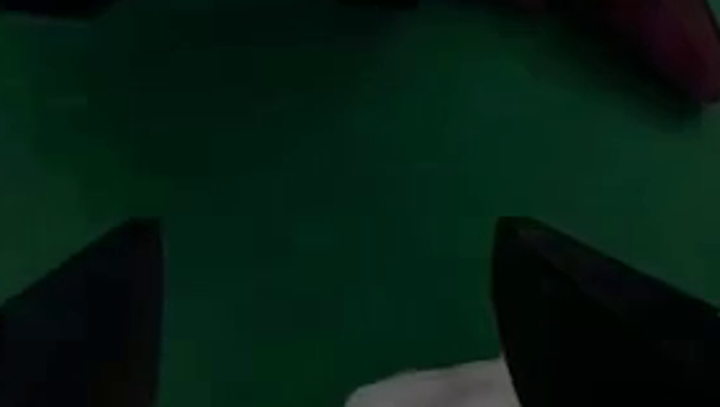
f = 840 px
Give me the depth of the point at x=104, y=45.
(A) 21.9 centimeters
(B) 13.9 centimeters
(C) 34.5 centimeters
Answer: (A) 21.9 centimeters
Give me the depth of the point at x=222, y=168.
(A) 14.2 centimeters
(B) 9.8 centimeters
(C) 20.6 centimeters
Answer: (C) 20.6 centimeters
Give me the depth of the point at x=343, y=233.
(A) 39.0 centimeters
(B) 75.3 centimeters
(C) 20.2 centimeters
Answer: (C) 20.2 centimeters
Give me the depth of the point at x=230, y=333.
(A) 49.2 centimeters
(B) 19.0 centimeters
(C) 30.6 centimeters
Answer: (B) 19.0 centimeters
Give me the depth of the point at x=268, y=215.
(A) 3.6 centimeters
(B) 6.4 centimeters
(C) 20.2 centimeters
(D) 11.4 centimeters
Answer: (C) 20.2 centimeters
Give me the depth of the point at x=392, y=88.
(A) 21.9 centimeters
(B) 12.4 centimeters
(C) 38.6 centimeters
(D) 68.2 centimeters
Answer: (A) 21.9 centimeters
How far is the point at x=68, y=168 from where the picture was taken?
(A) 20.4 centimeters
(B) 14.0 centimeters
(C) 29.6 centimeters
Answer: (A) 20.4 centimeters
